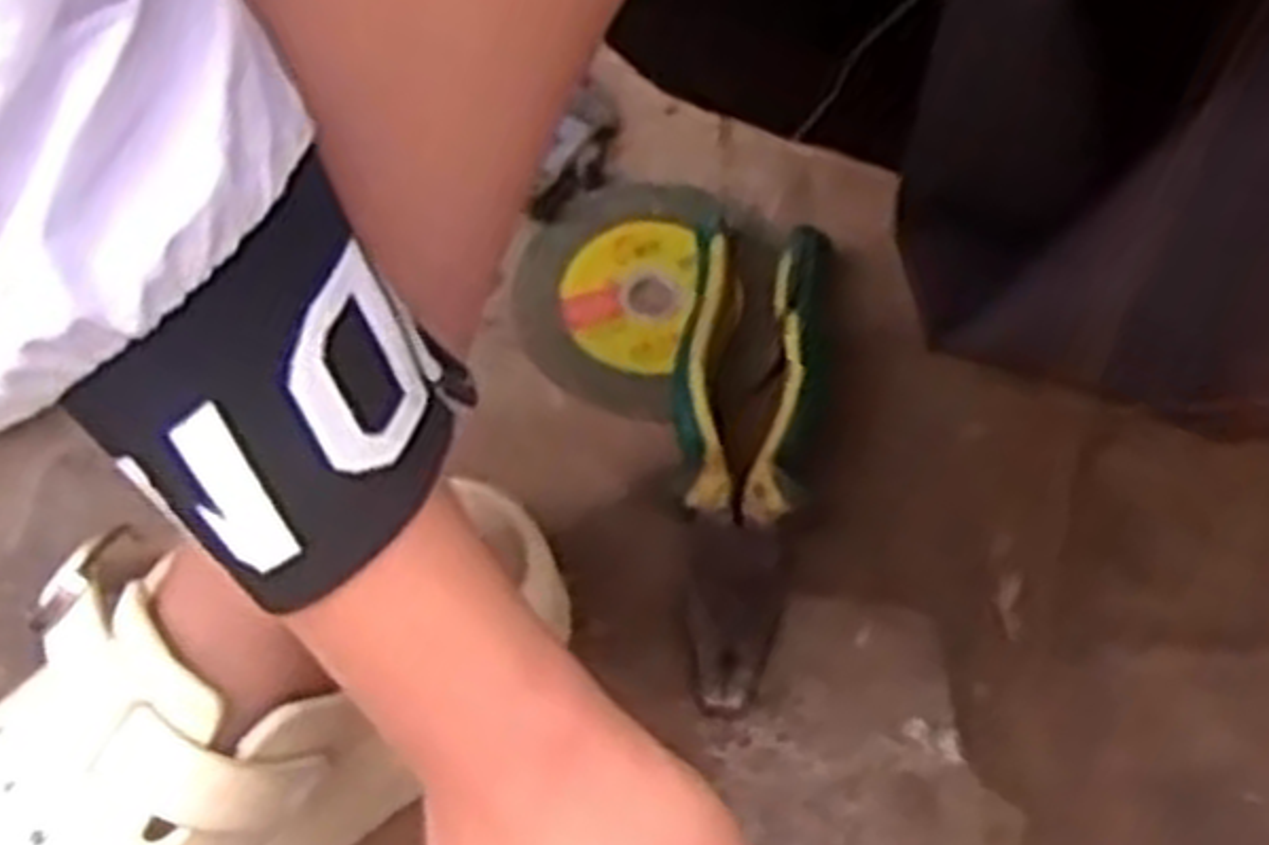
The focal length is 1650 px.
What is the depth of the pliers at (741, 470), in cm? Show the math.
Edges: (783, 235), (741, 715)
Real size parallel to the image plane: about 16.5 cm
Size in the image = sqrt((783 - 741)^2 + (715 - 235)^2) = 482 px
Depth = focal length * real size / size in the image = 1650 * 16.5 / 482 = 56.5 cm
